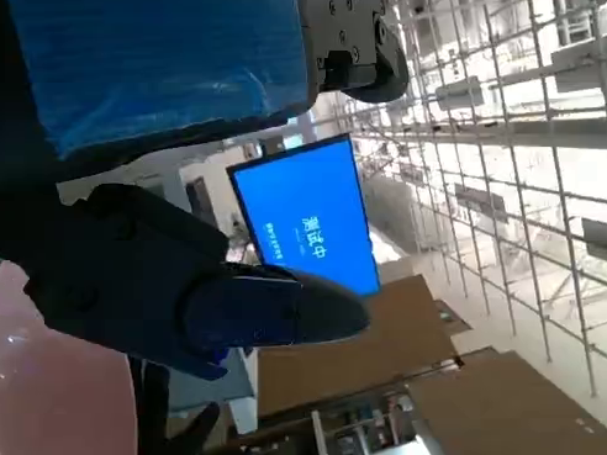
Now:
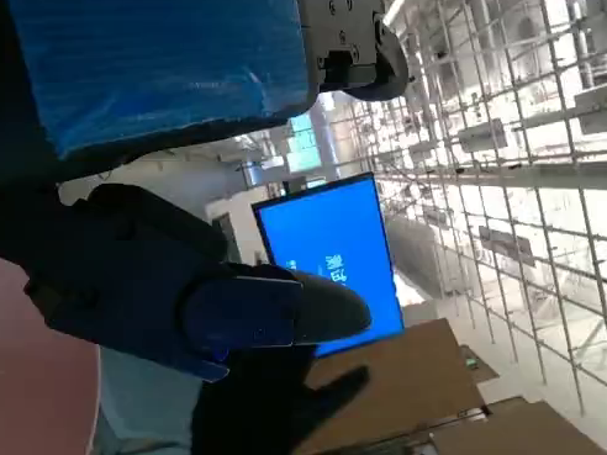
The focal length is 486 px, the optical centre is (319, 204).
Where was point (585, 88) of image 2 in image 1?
[562, 45]
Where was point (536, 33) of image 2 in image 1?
out of view
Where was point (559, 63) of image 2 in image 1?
[537, 19]
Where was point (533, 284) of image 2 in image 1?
[506, 240]
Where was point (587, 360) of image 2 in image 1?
[555, 312]
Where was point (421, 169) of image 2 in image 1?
[398, 127]
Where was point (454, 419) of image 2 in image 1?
[428, 370]
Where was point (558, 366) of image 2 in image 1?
[527, 318]
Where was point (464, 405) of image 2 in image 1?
[438, 357]
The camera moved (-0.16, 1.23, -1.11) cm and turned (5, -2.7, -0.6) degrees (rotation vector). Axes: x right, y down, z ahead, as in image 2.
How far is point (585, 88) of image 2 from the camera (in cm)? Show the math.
Same point in image 1: (562, 45)
Lens distortion: small
Corrected for the turn = (562, 45) rotated by (-5, 2.7, 0.6) degrees = (586, 90)
Disparity in y = 90 - 88 = 2 px, too small to triangulate
Depth by eye ≈ 293.7 cm
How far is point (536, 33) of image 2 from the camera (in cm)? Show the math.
Same point in image 1: out of view, so can't triangulate
Depth by eye ≈ 333.0 cm
